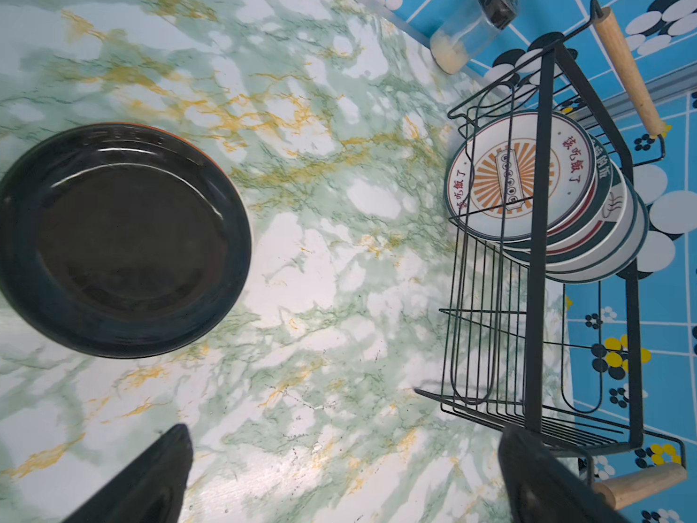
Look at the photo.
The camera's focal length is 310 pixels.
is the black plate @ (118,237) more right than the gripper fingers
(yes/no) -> no
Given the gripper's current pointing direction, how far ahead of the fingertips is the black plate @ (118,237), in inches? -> To be level with the black plate @ (118,237), the gripper must still advance 6.1 in.
